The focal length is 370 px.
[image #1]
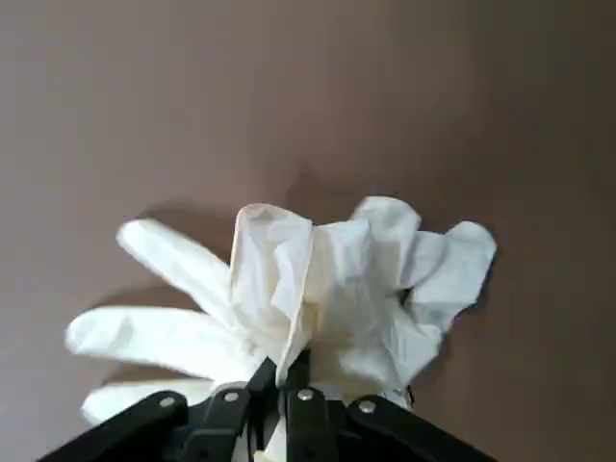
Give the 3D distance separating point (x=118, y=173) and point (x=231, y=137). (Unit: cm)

5.2 centimetres

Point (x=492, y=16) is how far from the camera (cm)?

18.4 centimetres

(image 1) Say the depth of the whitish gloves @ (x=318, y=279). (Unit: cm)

14.9 centimetres

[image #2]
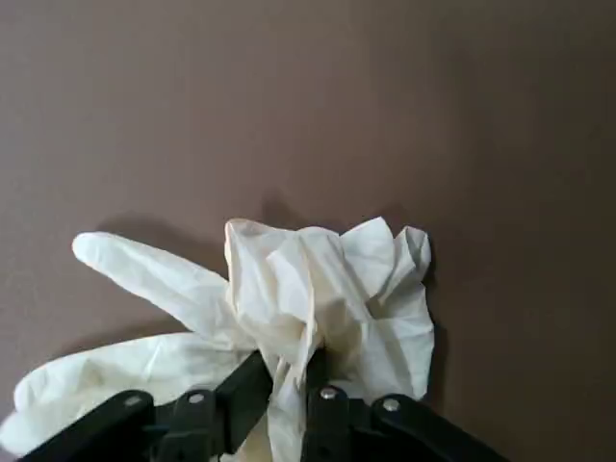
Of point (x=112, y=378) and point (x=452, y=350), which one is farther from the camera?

point (x=452, y=350)

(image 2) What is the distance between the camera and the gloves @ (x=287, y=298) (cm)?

13.5 centimetres

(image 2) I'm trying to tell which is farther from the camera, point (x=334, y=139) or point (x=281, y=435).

point (x=334, y=139)

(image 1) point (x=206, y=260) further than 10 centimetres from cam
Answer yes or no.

yes

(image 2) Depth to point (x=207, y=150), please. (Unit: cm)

15.5 centimetres

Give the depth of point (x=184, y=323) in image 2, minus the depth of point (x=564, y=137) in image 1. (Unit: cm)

-5.7 centimetres

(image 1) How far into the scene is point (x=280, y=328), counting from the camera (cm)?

15.3 centimetres

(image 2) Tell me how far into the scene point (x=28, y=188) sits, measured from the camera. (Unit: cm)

14.4 centimetres

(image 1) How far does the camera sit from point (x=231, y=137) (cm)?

17.0 centimetres

